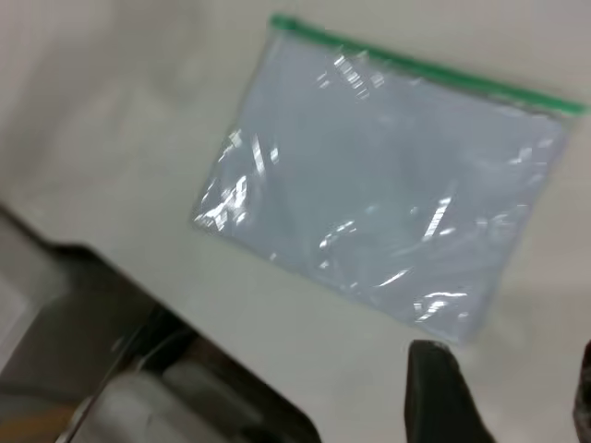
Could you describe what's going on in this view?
A clear plastic bag with a green seal lies flat on a pale surface, with bright reflections scattered across it. Dark gripper fingers poke in at the lower right, and blurry grey and dark items can be seen past the table's edge at the lower left.
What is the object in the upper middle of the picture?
It is a clear plastic zip bag with a green strip along its top edge.
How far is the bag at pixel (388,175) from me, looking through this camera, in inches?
21.5 inches.
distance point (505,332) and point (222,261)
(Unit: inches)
11.2 inches.
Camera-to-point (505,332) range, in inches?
19.8 inches.
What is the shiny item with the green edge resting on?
It is lying on a pale, whitish tabletop.
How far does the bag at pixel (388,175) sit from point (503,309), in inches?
6.4 inches.
